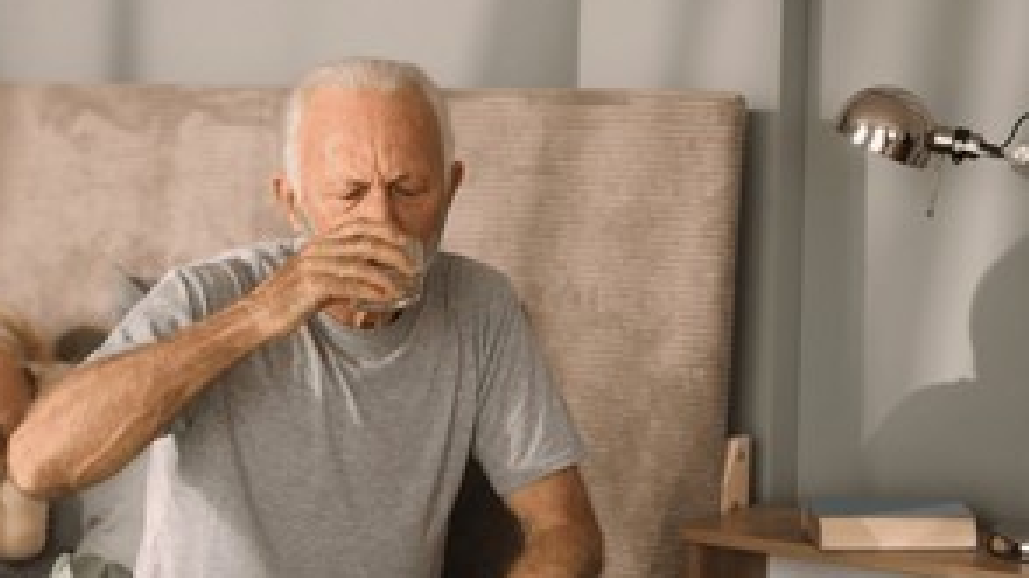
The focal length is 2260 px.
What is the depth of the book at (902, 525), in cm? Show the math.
Opposite edges: (805, 525), (978, 525)
Physical span ≈ 19.6 cm
Apparent span = 978 - 805 = 173 px
Distance = focal length × physical span / apparent span = 2260 × 19.6 / 173 = 256.0 cm
